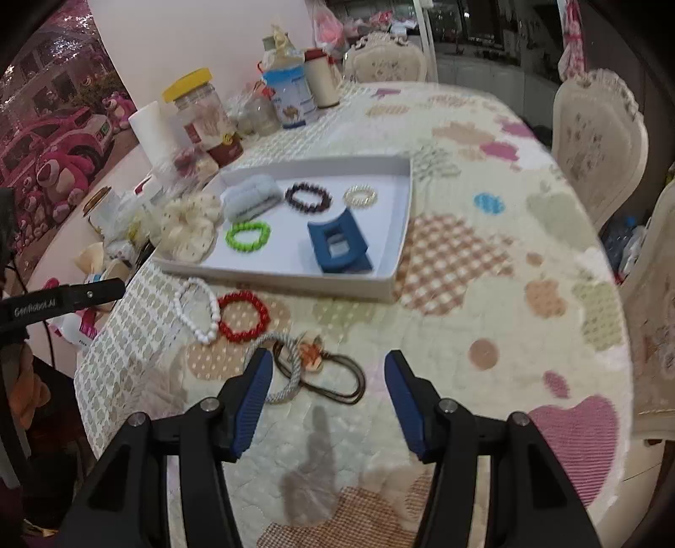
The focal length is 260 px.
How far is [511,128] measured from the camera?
36.9cm

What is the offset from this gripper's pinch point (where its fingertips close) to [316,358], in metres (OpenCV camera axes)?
(-0.008, 0.020, 0.073)

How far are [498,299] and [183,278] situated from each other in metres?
0.371

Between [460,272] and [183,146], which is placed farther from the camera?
[183,146]

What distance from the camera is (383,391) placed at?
17.8cm

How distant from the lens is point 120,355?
0.267m

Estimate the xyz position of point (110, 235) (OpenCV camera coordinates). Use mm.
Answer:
(-419, -104, 368)

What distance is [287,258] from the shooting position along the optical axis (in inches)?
11.04

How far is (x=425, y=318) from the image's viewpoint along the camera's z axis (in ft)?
0.665

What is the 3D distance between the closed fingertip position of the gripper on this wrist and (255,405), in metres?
0.048

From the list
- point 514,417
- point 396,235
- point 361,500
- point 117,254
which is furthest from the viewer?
point 117,254

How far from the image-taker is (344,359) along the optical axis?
199mm

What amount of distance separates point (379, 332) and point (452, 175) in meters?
0.254

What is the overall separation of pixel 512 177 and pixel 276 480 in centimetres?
45.7

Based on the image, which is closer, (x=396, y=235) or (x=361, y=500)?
(x=361, y=500)

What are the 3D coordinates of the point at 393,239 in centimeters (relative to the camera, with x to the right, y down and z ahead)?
(7.1, -5.2, 26.0)

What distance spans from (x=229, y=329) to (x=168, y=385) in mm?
98

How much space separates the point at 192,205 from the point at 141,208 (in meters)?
0.173

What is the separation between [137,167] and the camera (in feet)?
1.456

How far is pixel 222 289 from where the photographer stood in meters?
0.282

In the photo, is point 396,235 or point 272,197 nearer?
point 396,235

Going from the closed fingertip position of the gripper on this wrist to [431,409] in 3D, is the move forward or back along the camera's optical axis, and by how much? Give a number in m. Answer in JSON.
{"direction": "back", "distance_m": 0.053}

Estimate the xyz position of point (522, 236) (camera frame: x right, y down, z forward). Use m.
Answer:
(0.218, -0.058, 0.221)

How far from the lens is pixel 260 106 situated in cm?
54.2

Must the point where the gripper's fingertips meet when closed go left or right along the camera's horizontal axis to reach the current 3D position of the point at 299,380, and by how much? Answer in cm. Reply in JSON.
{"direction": "left", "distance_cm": 2.1}

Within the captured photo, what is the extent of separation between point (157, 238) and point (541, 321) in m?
0.471

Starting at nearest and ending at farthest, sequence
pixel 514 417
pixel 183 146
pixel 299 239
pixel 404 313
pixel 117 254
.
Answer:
1. pixel 514 417
2. pixel 404 313
3. pixel 299 239
4. pixel 117 254
5. pixel 183 146
